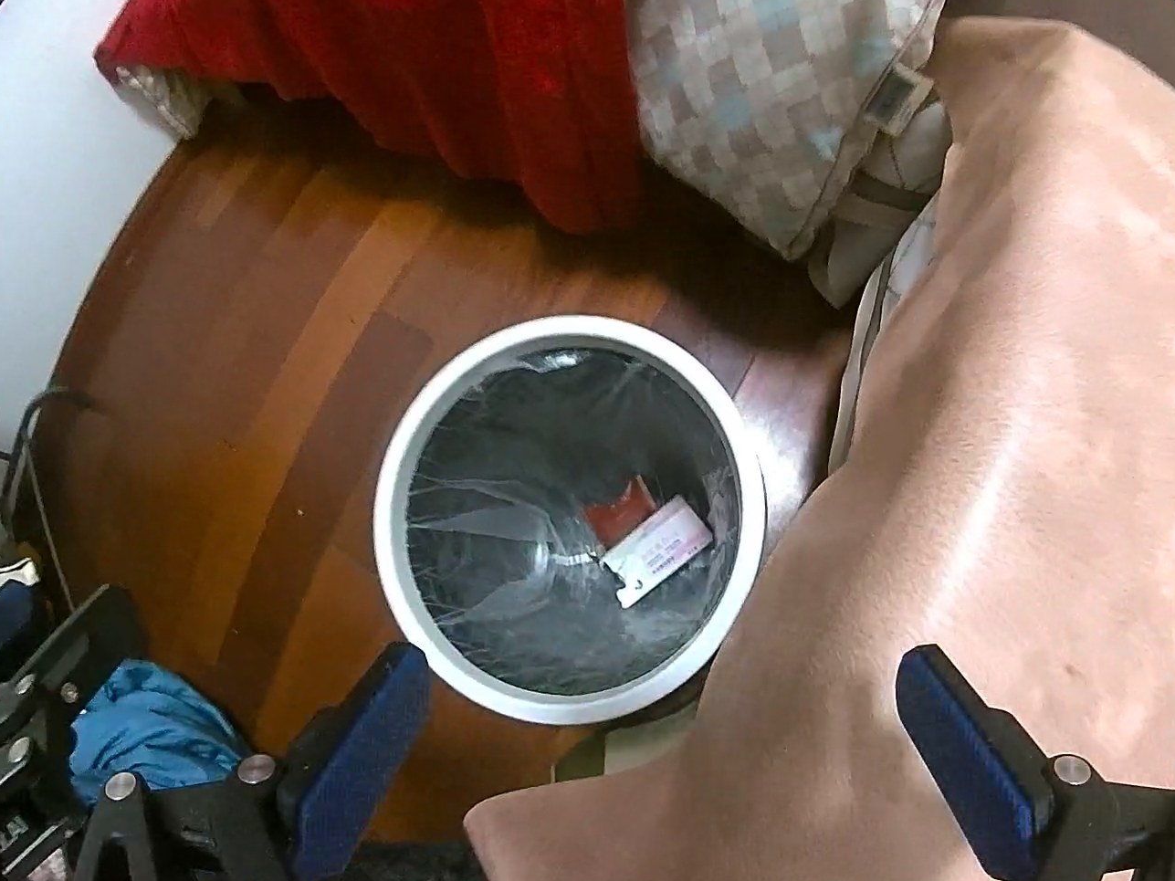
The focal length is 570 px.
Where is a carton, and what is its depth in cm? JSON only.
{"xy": [663, 554], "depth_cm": 53.6}
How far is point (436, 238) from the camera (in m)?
0.694
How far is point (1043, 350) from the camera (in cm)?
15.0
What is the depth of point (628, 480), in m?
0.556
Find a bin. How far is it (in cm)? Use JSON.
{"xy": [567, 520], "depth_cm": 58.2}
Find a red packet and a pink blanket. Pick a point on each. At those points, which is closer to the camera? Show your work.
Red packet: pixel (617, 513), depth ≈ 56.8 cm
Pink blanket: pixel (1033, 415), depth ≈ 14.6 cm
Depths: 14.6 < 56.8
Closer to the camera: pink blanket
